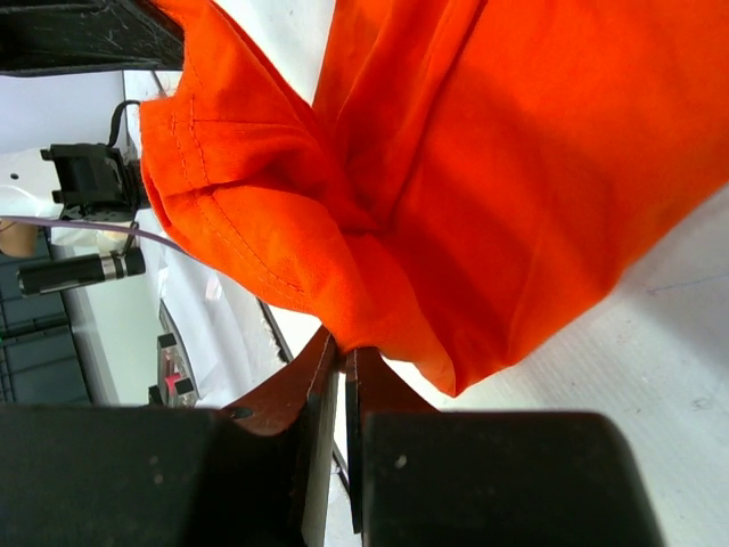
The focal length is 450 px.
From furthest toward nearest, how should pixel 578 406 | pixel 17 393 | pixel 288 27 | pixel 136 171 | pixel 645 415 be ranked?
pixel 17 393 → pixel 136 171 → pixel 288 27 → pixel 578 406 → pixel 645 415

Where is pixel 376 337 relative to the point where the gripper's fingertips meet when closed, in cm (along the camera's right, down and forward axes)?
(1.0, 0.0, -2.1)

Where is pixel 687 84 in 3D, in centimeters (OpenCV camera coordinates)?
(9.3, -5.6, 12.7)

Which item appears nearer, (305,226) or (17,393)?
(305,226)

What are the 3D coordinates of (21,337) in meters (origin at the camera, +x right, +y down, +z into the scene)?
(-1.706, 0.286, 2.188)

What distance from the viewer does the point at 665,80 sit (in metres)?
0.130

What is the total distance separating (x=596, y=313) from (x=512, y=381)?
5.8cm

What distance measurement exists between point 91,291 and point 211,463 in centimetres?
289.1

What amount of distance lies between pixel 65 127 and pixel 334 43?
0.727m

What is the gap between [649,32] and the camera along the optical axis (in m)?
0.130

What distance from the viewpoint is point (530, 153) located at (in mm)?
172

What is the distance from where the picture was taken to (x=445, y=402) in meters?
0.255

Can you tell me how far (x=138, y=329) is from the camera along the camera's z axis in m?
2.449

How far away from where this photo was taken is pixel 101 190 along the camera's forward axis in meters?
0.494

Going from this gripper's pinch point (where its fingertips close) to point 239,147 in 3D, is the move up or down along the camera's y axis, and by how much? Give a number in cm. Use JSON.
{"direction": "up", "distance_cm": 6.0}

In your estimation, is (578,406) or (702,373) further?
(578,406)

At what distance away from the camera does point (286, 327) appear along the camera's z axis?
0.421 m

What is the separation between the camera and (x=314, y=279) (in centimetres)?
13.1

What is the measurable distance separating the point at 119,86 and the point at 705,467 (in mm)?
912

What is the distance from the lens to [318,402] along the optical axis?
0.083 m

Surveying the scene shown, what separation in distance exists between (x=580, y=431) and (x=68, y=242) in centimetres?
117.7

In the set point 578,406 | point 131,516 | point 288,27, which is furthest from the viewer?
point 288,27

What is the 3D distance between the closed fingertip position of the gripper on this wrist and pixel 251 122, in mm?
77

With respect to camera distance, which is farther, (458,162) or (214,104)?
(458,162)

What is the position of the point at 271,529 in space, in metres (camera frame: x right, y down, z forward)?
(-0.010, 0.026, 0.047)

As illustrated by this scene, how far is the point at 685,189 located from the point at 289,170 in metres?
0.129

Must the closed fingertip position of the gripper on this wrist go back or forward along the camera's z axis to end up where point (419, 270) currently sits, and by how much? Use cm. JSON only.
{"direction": "forward", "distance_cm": 7.6}
